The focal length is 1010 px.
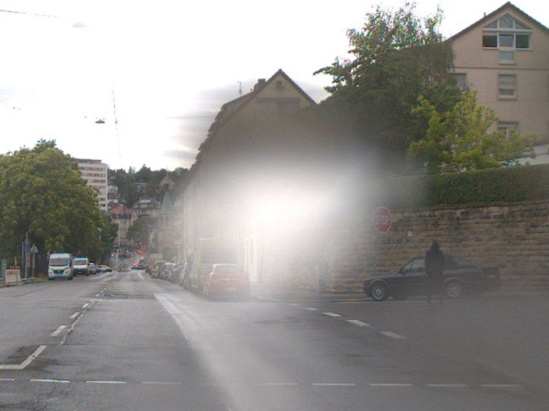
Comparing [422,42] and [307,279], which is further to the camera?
[422,42]

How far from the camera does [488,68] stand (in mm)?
66908

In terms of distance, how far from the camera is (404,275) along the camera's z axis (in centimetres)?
3260

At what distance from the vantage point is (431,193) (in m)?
38.4

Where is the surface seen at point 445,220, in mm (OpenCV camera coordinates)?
(6191, 555, 37626)

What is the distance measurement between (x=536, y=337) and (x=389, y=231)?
19194 millimetres

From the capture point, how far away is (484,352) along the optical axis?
1607 centimetres

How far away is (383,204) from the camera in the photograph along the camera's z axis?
39.6 m

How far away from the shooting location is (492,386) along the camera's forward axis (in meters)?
12.7

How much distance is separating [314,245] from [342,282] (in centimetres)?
559

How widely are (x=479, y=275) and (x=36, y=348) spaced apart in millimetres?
17996

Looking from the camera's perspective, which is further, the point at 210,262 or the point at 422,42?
the point at 422,42

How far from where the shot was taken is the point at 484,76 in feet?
219

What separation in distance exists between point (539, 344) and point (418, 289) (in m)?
15.9

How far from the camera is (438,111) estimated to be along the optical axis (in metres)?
41.7

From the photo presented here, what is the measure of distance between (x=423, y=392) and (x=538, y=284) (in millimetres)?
24427

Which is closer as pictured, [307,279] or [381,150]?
[381,150]

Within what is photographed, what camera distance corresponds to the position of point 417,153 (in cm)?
3980

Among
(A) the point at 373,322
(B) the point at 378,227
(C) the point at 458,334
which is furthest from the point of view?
(B) the point at 378,227

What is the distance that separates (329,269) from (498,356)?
25892mm

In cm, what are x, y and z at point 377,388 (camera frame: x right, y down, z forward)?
(125, 214, 1248)

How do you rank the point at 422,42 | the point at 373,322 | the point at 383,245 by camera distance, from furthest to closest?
the point at 422,42, the point at 383,245, the point at 373,322

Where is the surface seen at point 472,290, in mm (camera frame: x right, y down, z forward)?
(5966, 2467, 31436)
